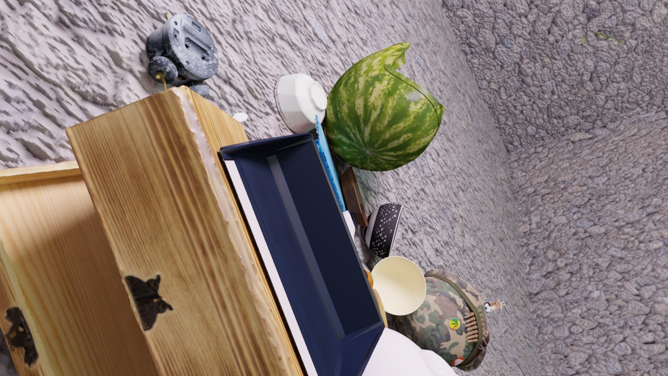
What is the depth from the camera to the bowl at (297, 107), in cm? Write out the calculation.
Opposite edges: (300, 73), (300, 133)
Real size across the line of sight ≈ 11.3 cm
Size in the image = 133 − 73 = 60 px
Focal length ≈ 480 px
Depth = focal length × real size ÷ size in the image = 480 × 11.3 ÷ 60 = 90.4 cm
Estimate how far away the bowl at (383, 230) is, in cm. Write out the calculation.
Opposite edges: (392, 202), (377, 256)
Real size across the line of sight ≈ 11.9 cm
Size in the image = √((392 − 377)² + (256 − 202)²) = 56 px
Depth = focal length × real size ÷ size in the image = 480 × 11.9 ÷ 56 = 102.0 cm
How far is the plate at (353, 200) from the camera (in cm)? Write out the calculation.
Opposite edges: (348, 167), (364, 226)
Real size across the line of sight ≈ 12.4 cm
Size in the image = √((364 − 348)² + (226 − 167)²) = 61 px
Depth = focal length × real size ÷ size in the image = 480 × 12.4 ÷ 61 = 97.6 cm
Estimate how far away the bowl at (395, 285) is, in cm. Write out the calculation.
Opposite edges: (399, 256), (399, 315)
Real size across the line of sight ≈ 12.3 cm
Size in the image = 315 − 256 = 59 px
Depth = focal length × real size ÷ size in the image = 480 × 12.3 ÷ 59 = 100.1 cm
